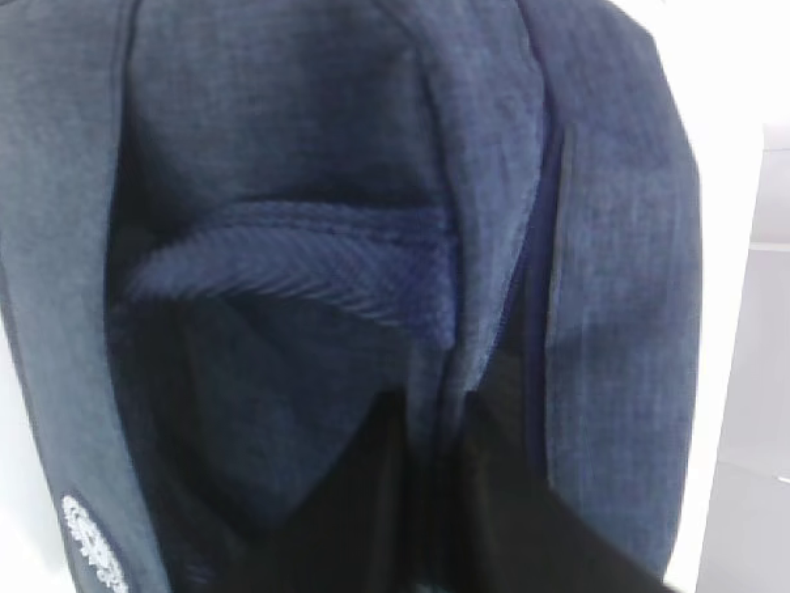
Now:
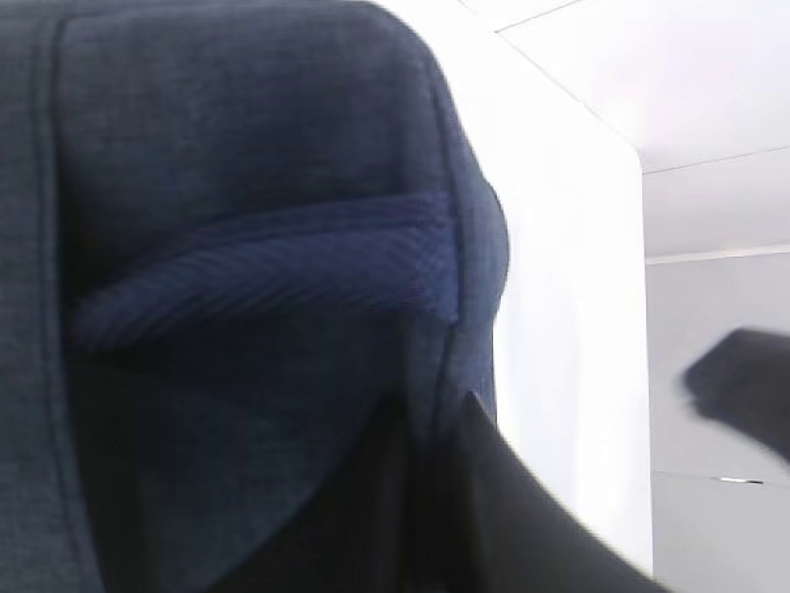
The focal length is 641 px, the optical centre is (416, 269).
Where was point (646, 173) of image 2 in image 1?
[767, 151]
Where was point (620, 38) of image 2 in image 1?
out of view
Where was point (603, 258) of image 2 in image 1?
[708, 233]
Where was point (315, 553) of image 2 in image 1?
on the gripper
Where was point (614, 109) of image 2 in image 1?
[748, 75]
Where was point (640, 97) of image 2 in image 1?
[781, 66]
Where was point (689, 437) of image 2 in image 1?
[756, 433]
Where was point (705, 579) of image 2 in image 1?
[747, 573]
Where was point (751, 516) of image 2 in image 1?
out of view
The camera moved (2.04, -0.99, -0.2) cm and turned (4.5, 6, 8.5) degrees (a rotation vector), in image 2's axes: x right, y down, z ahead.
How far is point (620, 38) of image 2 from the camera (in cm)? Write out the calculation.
Match in image 1: out of view, so can't triangulate
Depth by eye: about 54.3 cm
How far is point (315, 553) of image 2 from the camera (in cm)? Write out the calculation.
Match in image 1: it moves with the camera, so can't triangulate
Depth by eye: about 7.0 cm
